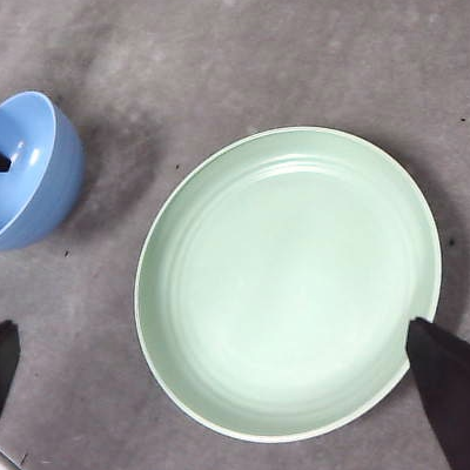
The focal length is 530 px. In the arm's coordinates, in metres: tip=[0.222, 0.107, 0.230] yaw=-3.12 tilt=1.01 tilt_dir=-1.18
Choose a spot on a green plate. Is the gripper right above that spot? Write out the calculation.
Green plate: at (286, 280)
Spot straight below the gripper: (409, 445)
Gap right in the image ≈ -0.058 m
Gap up in the image ≈ 0.099 m
Image right, in the arm's axes = (cos(yaw), sin(yaw)) = (cos(-3.12), sin(-3.12)) = (-1.000, -0.022)
Image up, in the arm's axes = (-sin(yaw), cos(yaw)) = (0.022, -1.000)
Move = gap right × image right + gap up × image up = -0.058 × (-1.000, -0.022) + 0.099 × (0.022, -1.000) = (0.060, -0.098) m
Target = tip + move = (0.222, 0.107) + (0.060, -0.098) = (0.282, 0.009) m
Distance to move = √(0.060² + (-0.098)²) = 0.115 m
Lined up (within 0.02 m)? 0.115 ≥ 0.02, so no
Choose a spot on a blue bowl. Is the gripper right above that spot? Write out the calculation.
Blue bowl: at (21, 176)
Spot straight below the gripper: (409, 445)
Gap right in the image ≈ -0.293 m
Gap up in the image ≈ 0.234 m
Image right, in the arm's axes = (cos(yaw), sin(yaw)) = (cos(-3.12), sin(-3.12)) = (-1.000, -0.022)
Image up, in the arm's axes = (-sin(yaw), cos(yaw)) = (0.022, -1.000)
Move = gap right × image right + gap up × image up = -0.293 × (-1.000, -0.022) + 0.234 × (0.022, -1.000) = (0.298, -0.228) m
Target = tip + move = (0.222, 0.107) + (0.298, -0.228) = (0.520, -0.121) m
Distance to move = √(0.298² + (-0.228)²) = 0.375 m
Lined up (within 0.02 m)? 0.375 ≥ 0.02, so no
